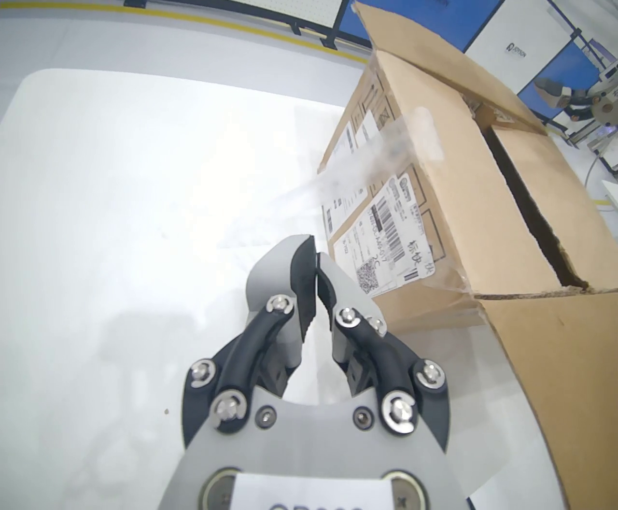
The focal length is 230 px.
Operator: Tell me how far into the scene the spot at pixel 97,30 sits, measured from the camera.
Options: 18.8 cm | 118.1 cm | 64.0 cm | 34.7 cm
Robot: 118.1 cm
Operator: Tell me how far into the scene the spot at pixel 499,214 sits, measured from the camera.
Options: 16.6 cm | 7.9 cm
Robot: 16.6 cm
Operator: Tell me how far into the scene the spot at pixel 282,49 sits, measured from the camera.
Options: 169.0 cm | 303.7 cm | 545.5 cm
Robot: 169.0 cm
